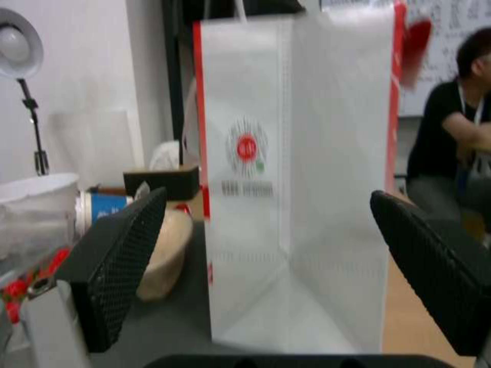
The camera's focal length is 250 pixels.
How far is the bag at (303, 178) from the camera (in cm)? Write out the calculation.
True span ≈ 18.7 cm
Opposite edges: (201, 178), (392, 178)
Span in pixels = 392 − 201 = 191 px
Distance = focal length × true span ÷ span in pixels = 250 × 18.7 ÷ 191 = 24.5 cm
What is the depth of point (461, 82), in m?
1.394
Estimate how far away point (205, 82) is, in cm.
25.5
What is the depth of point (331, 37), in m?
0.220
